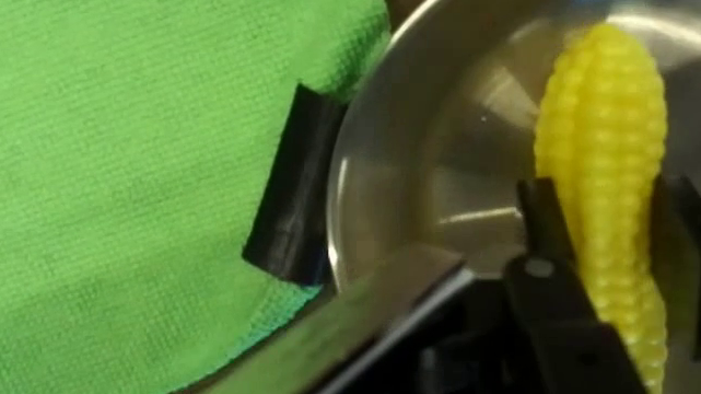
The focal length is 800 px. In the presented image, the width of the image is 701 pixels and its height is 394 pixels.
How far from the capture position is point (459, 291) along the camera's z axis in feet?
0.388

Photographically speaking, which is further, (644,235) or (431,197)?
(431,197)

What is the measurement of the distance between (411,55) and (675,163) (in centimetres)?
7.2

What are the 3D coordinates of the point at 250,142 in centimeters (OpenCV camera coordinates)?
(-2.5, -1.4, 20.9)

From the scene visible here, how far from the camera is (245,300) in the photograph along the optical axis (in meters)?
0.221

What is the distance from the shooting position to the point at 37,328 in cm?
23.0

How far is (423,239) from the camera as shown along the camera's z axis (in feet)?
0.670

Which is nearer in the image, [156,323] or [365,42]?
[365,42]

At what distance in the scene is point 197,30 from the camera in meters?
0.203

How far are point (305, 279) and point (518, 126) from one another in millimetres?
69

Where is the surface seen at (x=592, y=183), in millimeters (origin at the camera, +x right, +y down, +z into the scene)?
(48, -3, 155)

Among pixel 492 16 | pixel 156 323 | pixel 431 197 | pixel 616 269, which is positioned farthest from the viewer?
pixel 156 323

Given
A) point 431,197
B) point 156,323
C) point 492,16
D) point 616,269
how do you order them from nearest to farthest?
point 616,269 → point 492,16 → point 431,197 → point 156,323

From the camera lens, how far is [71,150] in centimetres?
21.5

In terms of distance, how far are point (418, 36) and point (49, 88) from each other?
0.094 metres

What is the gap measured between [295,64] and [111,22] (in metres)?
0.045

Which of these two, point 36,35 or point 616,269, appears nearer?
point 616,269

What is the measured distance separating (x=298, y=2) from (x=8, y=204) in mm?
90

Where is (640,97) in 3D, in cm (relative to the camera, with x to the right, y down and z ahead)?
(6.0, -2.0, 15.8)

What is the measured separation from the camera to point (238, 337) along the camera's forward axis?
0.225 m

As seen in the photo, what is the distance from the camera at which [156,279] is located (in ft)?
0.729

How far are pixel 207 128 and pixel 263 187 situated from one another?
0.066 ft

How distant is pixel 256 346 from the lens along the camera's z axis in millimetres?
228
